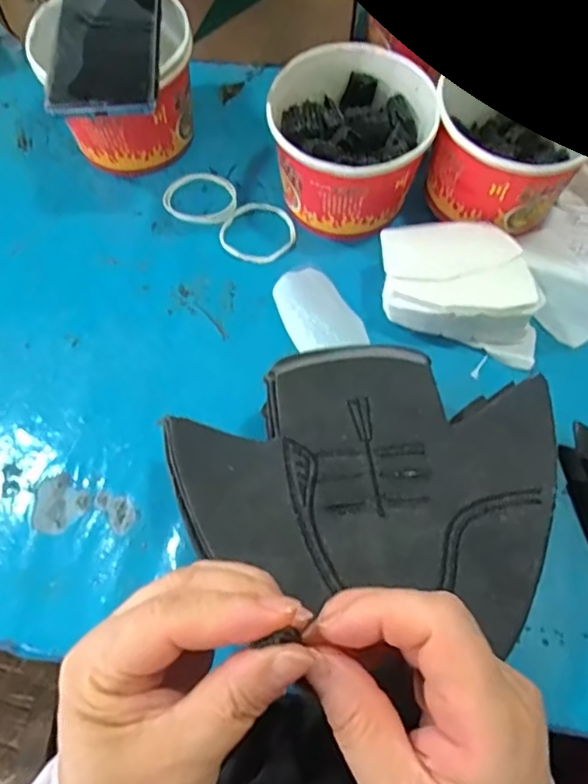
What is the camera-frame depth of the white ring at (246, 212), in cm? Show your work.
Edges: (218, 234), (296, 234)
True span across the line of sight ~ 6.0 cm
Span in pixels = 296 - 218 = 78 px
Focal length ~ 590 px
Distance = focal length * true span / span in pixels = 590 * 6.0 / 78 = 45.4 cm
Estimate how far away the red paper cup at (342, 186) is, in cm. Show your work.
Edges: (352, 42), (352, 239)
True span across the line of sight ~ 14.6 cm
Span in pixels = 239 - 42 = 197 px
Distance = focal length * true span / span in pixels = 590 * 14.6 / 197 = 43.7 cm
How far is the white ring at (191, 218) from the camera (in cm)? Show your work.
Edges: (162, 199), (237, 200)
True span across the line of sight ~ 6.1 cm
Span in pixels = sqrt((237 - 162)**2 + (200 - 199)**2) = 75 px
Distance = focal length * true span / span in pixels = 590 * 6.1 / 75 = 48.0 cm
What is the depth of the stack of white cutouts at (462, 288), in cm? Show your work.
Edges: (382, 298), (544, 298)
True span across the line of sight ~ 11.3 cm
Span in pixels = 544 - 382 = 162 px
Distance = focal length * true span / span in pixels = 590 * 11.3 / 162 = 41.2 cm
